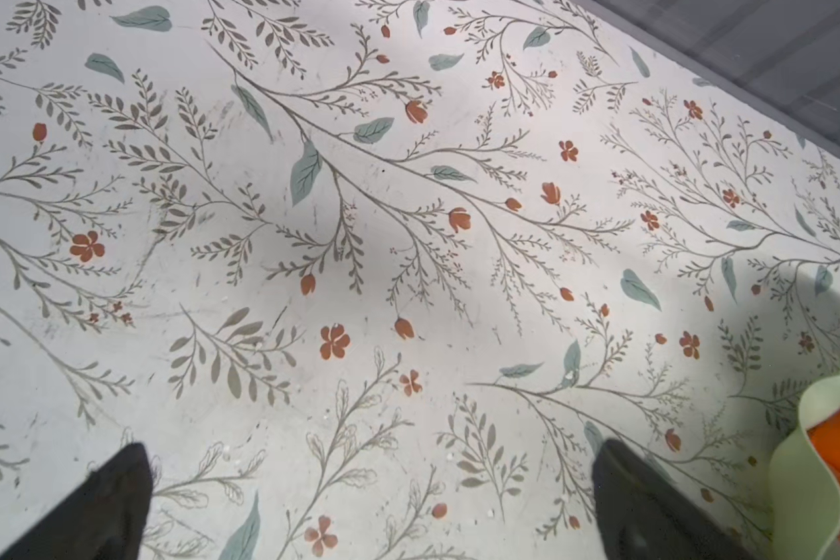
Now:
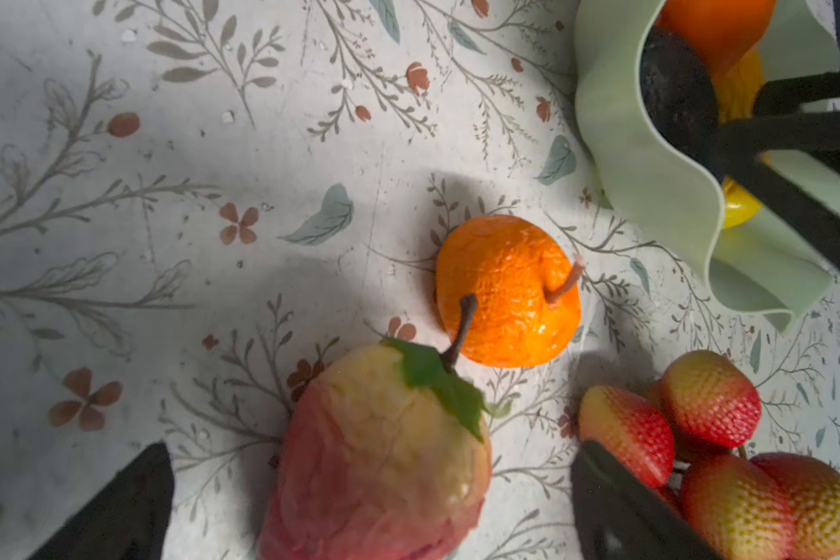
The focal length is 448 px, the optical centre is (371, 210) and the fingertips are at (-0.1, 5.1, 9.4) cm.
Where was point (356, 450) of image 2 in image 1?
out of view
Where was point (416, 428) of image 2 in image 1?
out of view
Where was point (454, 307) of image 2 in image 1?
out of view
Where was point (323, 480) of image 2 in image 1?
out of view
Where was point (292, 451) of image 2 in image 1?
out of view
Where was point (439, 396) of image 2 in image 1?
out of view
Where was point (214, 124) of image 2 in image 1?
[483, 517]
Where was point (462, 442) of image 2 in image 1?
out of view
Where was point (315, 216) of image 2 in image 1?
out of view
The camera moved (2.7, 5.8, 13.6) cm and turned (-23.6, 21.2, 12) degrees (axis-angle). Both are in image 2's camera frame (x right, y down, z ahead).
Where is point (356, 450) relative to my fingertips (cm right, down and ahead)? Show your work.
Same point in image 1: out of view, so can't triangulate
Estimated depth ≈ 10.1 cm
Right of the camera ≈ -0.3 cm
Down from the camera ≈ 5.1 cm
From the fingertips = (right, down, depth) - fingertips = (-0.3, 5.1, 10.1) - (-0.1, 5.1, 9.4) = (-0.2, 0.0, 0.7) cm
Between the fingers? maybe
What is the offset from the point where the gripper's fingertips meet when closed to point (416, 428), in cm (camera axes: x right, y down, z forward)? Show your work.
Same point in image 1: out of view, so can't triangulate
Estimated depth ≈ 10.3 cm
Right of the camera ≈ 1.0 cm
Down from the camera ≈ 4.7 cm
From the fingertips = (right, down, depth) - fingertips = (1.0, 4.7, 10.3) - (-0.1, 5.1, 9.4) = (1.1, -0.4, 0.9) cm
Between the fingers? maybe
